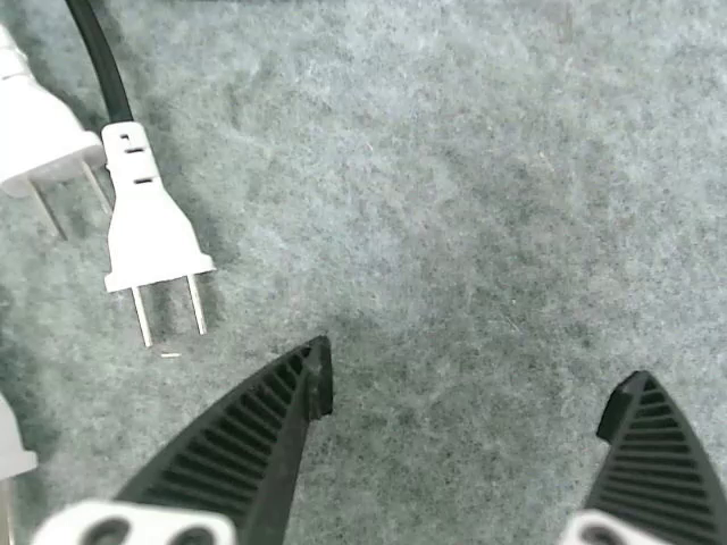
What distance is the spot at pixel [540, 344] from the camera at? about 15.4 cm
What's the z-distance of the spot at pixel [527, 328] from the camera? about 15.4 cm
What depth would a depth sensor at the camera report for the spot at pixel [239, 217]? about 14.1 cm
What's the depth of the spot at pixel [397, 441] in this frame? about 14.1 cm
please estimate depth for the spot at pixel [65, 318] about 12.9 cm
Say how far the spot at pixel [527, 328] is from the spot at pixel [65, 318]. about 12.6 cm
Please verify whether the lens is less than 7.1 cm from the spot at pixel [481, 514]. no
